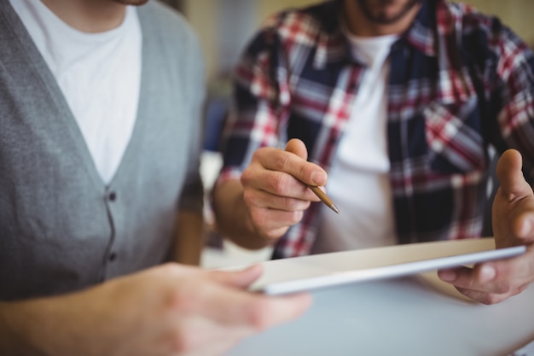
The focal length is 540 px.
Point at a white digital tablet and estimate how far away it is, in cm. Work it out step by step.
Pixel: (374, 263)
Edge pixels: (251, 288), (525, 248)
Span in the image = sqrt((525 - 251)^2 + (288 - 248)^2) = 277 px
True span: about 23.5 cm
Depth = focal length * true span / span in the image = 540 * 23.5 / 277 = 45.8 cm
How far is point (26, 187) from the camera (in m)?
0.53
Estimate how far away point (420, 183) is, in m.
0.67
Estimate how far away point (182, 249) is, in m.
0.70
